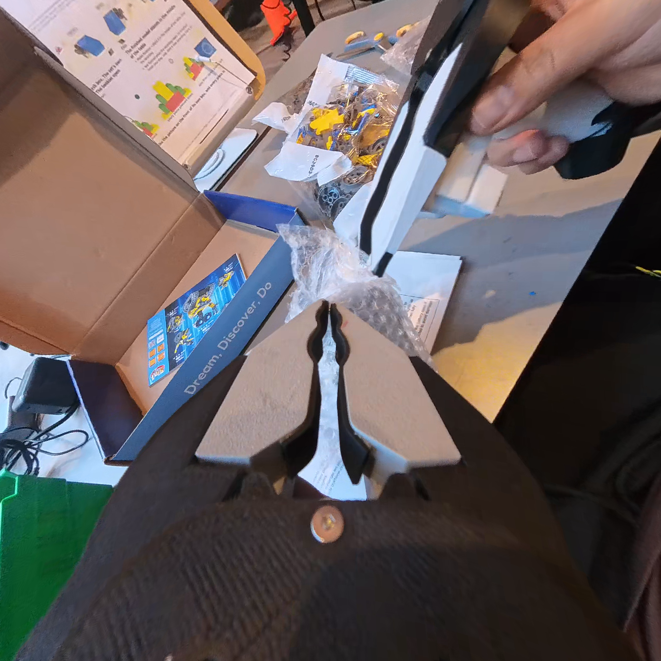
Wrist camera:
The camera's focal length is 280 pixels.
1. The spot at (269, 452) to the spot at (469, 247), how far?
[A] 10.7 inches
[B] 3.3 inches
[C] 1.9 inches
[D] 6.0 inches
[A] 10.7 inches
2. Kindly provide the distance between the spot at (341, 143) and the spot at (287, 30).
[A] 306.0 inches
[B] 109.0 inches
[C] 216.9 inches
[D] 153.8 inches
[D] 153.8 inches
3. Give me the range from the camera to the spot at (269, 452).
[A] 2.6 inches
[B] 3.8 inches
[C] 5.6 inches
[A] 2.6 inches
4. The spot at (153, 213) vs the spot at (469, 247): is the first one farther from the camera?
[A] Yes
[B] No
[A] Yes
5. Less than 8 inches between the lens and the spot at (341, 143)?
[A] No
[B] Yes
[A] No
